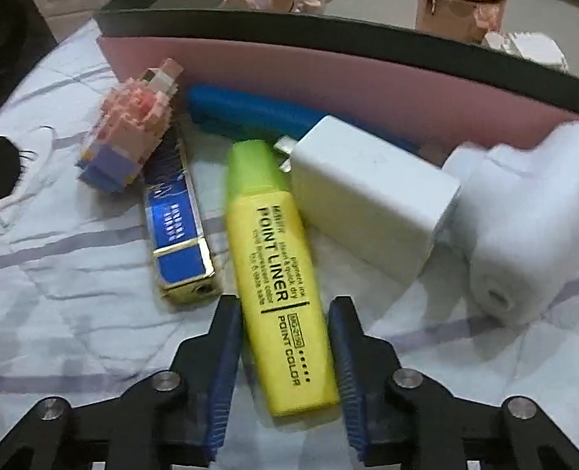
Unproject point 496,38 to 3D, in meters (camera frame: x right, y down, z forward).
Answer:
(0.098, -0.091, 0.146)

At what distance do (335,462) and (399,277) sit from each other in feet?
0.21

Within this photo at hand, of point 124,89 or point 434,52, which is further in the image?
point 124,89

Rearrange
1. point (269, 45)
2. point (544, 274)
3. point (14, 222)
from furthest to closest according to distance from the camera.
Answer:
point (14, 222) → point (269, 45) → point (544, 274)

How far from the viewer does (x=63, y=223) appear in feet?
0.51

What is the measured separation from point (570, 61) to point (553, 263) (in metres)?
0.17

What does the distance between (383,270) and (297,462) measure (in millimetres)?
69

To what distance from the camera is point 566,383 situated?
99 mm

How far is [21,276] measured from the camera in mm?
143

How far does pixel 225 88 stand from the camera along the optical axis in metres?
0.16

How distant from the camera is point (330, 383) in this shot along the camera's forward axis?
0.10 meters

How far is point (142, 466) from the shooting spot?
5.5cm

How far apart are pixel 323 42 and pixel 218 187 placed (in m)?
0.07

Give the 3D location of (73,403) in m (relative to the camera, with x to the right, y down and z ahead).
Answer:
(-0.077, 0.062, 0.115)

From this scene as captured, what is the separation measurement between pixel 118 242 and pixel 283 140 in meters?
0.08

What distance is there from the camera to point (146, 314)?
0.13 meters

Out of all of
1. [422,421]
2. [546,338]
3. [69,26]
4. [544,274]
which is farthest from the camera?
[69,26]

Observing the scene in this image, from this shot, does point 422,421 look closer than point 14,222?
Yes

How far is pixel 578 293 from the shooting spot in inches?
4.47

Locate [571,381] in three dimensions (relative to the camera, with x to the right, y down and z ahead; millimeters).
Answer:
(95, 51, 99)

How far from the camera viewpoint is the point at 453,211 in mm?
108

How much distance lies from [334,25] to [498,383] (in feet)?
0.42

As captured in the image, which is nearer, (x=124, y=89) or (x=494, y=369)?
(x=494, y=369)
